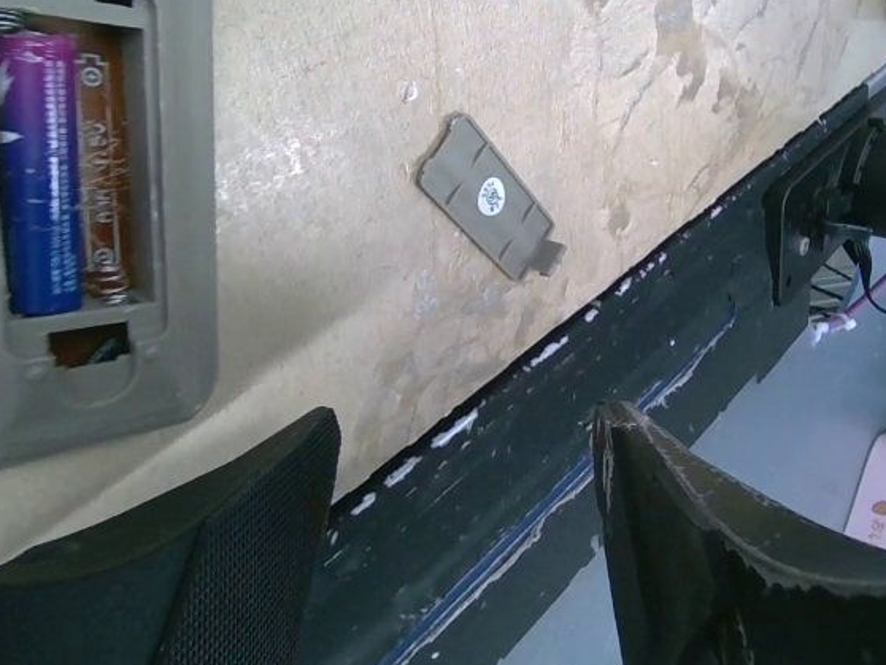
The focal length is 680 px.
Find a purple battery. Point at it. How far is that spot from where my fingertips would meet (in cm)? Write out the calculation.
Where the fingertips would meet: pixel (473, 413), depth ≈ 14.8 cm
Purple battery: pixel (35, 56), depth ≈ 9.8 cm
Forward = object depth - fingertip depth = 9.8 - 14.8 = -5.0 cm
Right of the fingertips ≈ -6.1 cm
Down from the fingertips ≈ -6.0 cm
Distance = sqrt(forward^2 + right^2 + down^2) = sqrt((-5.0)^2 + (-6.1)^2 + (-6.0)^2) = 9.9 cm
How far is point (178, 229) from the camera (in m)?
0.12
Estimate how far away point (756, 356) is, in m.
0.37
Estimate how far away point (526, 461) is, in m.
0.25
